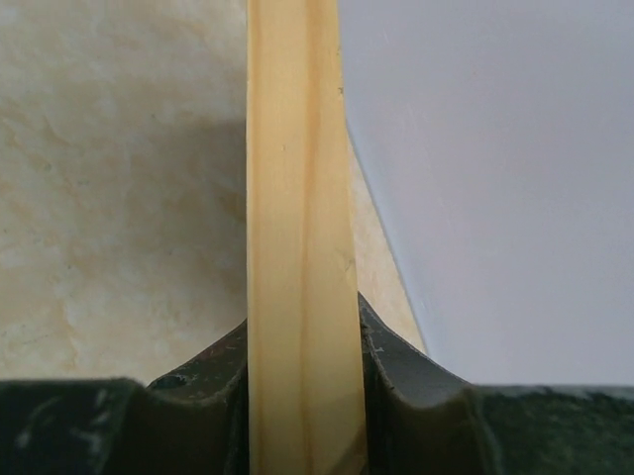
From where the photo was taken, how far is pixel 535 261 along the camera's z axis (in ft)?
1.86

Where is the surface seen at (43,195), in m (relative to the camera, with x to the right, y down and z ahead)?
(-0.205, -0.031, 0.323)

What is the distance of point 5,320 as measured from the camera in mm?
290

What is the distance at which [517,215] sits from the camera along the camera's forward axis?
22.20 inches

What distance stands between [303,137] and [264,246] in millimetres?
27

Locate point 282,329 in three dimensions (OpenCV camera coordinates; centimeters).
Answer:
(-0.7, 1.9, 8.8)

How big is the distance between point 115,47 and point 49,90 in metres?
0.08

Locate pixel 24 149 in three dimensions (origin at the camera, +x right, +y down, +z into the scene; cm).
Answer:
(-21.7, -6.5, 32.0)

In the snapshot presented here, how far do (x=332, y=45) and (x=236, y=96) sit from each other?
41.3 centimetres

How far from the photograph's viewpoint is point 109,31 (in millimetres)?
390

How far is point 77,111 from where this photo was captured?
1.163 ft

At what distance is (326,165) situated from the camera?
0.10 m

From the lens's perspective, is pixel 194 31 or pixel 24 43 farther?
pixel 194 31

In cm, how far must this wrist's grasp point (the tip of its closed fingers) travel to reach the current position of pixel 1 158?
28.6

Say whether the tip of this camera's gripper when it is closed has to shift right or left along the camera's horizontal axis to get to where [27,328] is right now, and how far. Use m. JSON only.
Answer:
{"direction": "left", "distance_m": 0.201}

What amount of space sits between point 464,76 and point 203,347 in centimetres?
45.7

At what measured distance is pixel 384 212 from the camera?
2.195 ft

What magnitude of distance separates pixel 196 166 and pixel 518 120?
0.39 meters

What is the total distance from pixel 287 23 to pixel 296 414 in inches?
3.52

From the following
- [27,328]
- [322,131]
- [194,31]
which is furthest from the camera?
[194,31]

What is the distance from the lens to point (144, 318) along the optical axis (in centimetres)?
36.0

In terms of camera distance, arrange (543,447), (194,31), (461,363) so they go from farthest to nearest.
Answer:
(461,363)
(194,31)
(543,447)

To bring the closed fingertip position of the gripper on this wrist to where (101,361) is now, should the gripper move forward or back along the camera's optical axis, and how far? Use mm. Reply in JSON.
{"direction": "forward", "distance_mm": 180}

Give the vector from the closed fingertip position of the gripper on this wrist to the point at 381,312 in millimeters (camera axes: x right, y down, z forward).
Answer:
(93, 86, 463)

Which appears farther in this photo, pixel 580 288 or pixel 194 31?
pixel 580 288

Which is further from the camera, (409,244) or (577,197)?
(409,244)

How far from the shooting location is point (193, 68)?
45.2 centimetres
